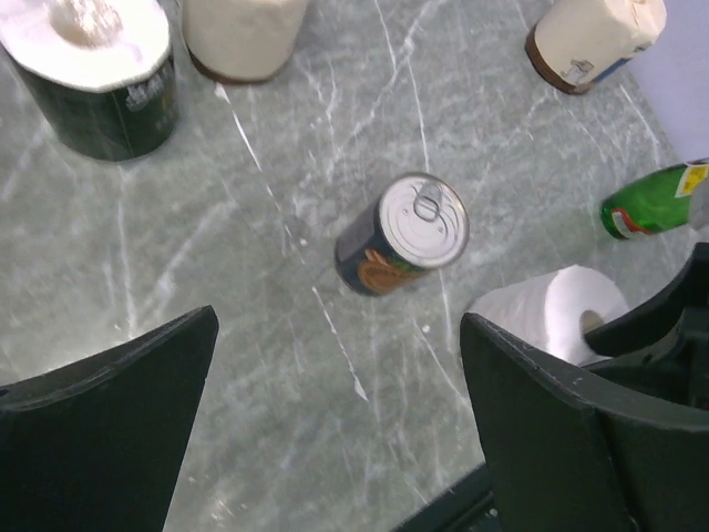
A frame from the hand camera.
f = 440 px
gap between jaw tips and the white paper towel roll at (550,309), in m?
0.252
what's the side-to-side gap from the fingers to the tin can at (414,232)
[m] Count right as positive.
0.049
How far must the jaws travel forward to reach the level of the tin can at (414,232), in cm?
13.9
